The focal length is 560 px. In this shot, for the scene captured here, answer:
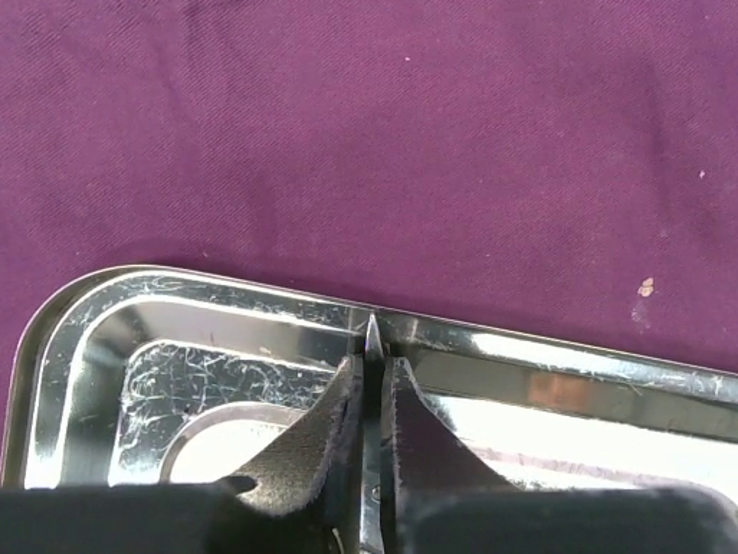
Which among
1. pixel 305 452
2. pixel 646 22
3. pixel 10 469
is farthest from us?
pixel 10 469

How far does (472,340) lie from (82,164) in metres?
0.110

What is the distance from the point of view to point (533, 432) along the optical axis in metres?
0.148

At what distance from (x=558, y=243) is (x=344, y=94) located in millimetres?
67

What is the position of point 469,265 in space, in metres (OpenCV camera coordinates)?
(0.026, -0.003, 0.145)

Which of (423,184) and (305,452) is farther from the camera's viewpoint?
(423,184)

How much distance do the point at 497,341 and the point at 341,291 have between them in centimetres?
4.3

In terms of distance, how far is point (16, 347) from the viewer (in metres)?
0.155

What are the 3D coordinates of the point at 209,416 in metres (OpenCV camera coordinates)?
(-0.043, 0.037, 0.154)

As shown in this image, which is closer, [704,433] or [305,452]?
[305,452]

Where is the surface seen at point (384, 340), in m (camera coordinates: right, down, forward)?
(0.004, 0.016, 0.143)

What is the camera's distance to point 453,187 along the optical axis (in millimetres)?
142

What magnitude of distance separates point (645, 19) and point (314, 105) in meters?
0.086

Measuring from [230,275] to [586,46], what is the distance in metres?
0.108

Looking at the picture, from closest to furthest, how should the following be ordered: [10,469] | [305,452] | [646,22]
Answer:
[305,452]
[646,22]
[10,469]

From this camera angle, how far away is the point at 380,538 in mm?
44

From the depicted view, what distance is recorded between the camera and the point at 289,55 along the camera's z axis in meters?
0.141

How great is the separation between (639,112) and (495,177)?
4.0cm

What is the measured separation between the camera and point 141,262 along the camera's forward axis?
15.0cm

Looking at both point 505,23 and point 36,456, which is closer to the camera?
point 505,23

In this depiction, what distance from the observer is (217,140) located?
0.474ft

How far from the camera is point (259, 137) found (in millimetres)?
144

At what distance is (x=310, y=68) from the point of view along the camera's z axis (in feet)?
0.462
